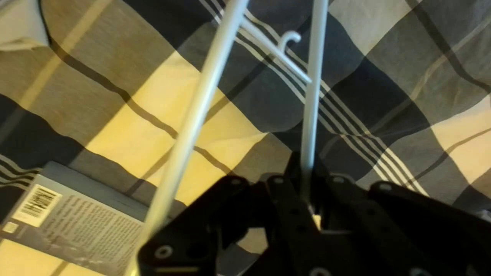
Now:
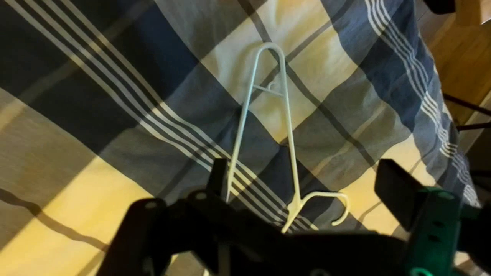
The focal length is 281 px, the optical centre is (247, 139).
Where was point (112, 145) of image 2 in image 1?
[189, 41]
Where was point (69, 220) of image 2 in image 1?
[152, 110]
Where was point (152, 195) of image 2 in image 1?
[223, 95]
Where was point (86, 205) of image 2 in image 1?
[166, 97]
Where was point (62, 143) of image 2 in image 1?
[146, 35]
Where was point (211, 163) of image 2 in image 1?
[282, 68]
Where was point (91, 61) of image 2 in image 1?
out of view
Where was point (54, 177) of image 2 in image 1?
[139, 67]
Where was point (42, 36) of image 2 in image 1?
out of view
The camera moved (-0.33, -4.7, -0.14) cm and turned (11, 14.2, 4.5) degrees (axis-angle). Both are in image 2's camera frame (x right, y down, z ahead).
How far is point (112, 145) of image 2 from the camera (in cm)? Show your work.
Same point in image 1: (189, 41)
Lens distortion: small
With the camera's turn undone = (189, 41) rotated by (-11, -14.2, -4.5) degrees = (109, 100)
Shift in y = 100 - 145 = -45 px
Pixels from centre = 100 - 139 = -39 px
Depth = (focal length · move down - pixels from centre · move ahead) / shift = (281 · (-4.7) - (-39) · (-0.14)) / (-45) = (-1320.7 - 5.46) / (-45) = -1326.16 / (-45) = 29.5 cm
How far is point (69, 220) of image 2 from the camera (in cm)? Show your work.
Same point in image 1: (152, 110)
Lens distortion: small
With the camera's turn undone = (152, 110) rotated by (-11, -14.2, -4.5) degrees = (65, 176)
Shift in y = 176 - 220 = -44 px
Pixels from centre = 176 - 139 = 37 px
Depth = (focal length · move down - pixels from centre · move ahead) / shift = (281 · (-4.7) - 37 · (-0.14)) / (-44) = (-1320.7 - (-5.18)) / (-44) = -1315.52 / (-44) = 29.9 cm
